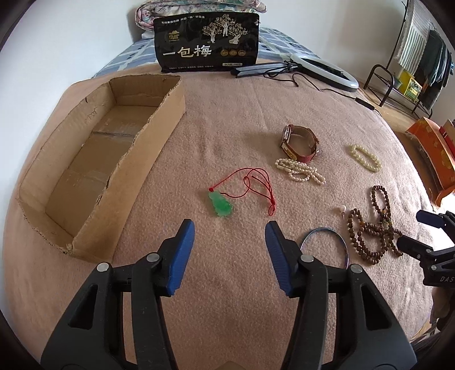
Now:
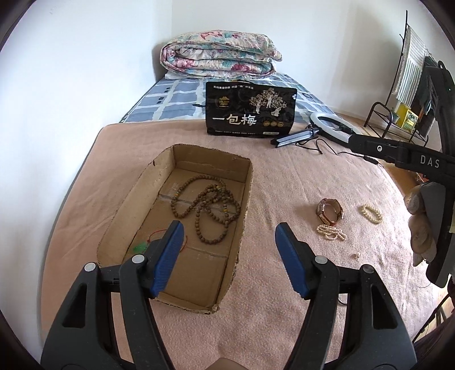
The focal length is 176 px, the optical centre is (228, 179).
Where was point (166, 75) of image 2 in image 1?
[143, 35]
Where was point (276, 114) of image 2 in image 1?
[235, 41]
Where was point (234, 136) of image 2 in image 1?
[190, 71]
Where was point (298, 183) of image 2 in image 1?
[257, 110]
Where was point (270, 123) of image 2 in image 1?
[229, 52]
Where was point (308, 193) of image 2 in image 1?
[269, 121]
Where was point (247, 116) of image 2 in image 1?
[201, 46]
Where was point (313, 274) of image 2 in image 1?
on the gripper
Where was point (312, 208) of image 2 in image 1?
[272, 138]
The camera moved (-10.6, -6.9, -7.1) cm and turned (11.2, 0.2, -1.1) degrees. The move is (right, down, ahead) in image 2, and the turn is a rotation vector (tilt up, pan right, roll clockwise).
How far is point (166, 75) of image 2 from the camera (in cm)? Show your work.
Match in image 1: (143, 35)
Lens distortion: too large to triangulate
Estimated depth: about 88.9 cm
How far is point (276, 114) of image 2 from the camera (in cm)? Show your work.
Match in image 1: (235, 41)
Lens distortion: too large to triangulate
Estimated depth: about 42.5 cm
